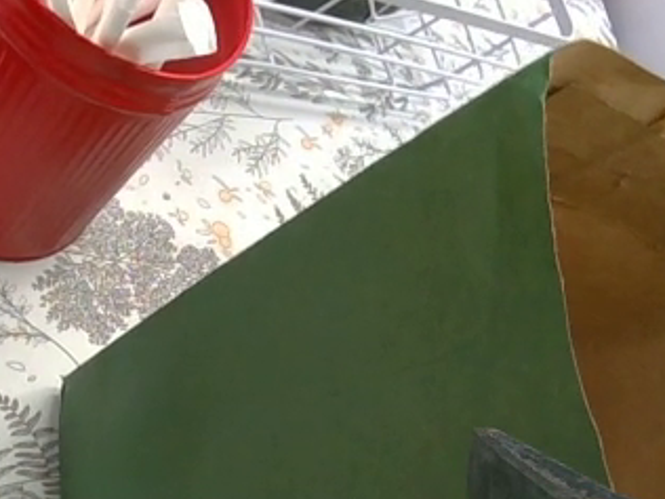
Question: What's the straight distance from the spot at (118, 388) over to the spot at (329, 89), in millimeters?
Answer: roughly 336 millimeters

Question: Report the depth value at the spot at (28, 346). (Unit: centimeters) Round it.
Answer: roughly 37 centimeters

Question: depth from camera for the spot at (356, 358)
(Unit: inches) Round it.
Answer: roughly 8 inches

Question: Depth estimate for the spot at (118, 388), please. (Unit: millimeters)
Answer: roughly 315 millimeters

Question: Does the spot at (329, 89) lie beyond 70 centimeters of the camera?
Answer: nope

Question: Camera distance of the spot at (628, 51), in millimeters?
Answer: roughly 984 millimeters

